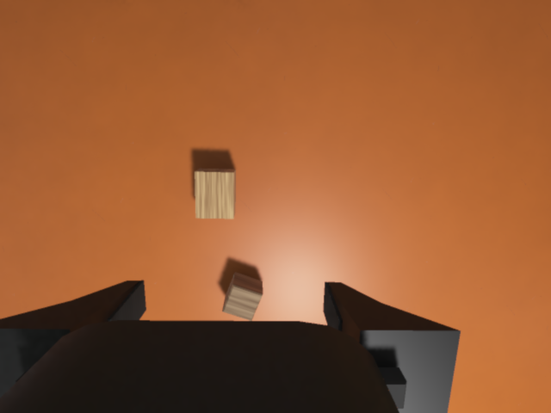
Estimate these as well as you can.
Can you tell how far the spot at (456, 292) is from the camera? A rough figure will do. -> 391 millimeters
Depth reading at the block located at (215, 193)? A rough figure will do. -> 320 millimeters
Report the depth value at the cube located at (243, 296). A rough figure will do. -> 341 millimeters
What's the distance to the spot at (283, 225) from the camera position? A rough figure will do. -> 361 millimeters
Estimate how far the block located at (215, 193) lies from the cube located at (243, 296) in the physical scene. A rough figure will do. -> 113 millimeters
